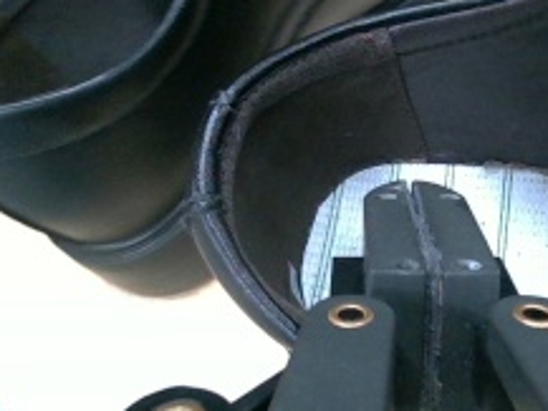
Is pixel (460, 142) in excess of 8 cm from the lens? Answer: yep
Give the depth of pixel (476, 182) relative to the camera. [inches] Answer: 6.5
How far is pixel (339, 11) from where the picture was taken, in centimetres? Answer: 17.4
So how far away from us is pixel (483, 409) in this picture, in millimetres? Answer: 72
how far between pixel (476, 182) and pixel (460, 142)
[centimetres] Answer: 1.5
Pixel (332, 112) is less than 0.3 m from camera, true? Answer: yep
